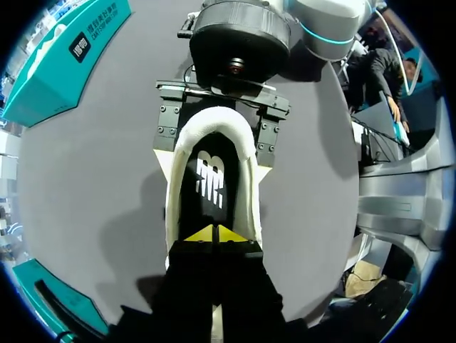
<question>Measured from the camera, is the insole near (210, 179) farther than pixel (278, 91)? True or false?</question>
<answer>False.</answer>
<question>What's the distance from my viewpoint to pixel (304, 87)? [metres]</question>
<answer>0.238</answer>
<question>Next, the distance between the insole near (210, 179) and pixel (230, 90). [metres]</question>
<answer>0.092</answer>
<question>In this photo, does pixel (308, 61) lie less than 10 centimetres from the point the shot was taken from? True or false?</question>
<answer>False.</answer>
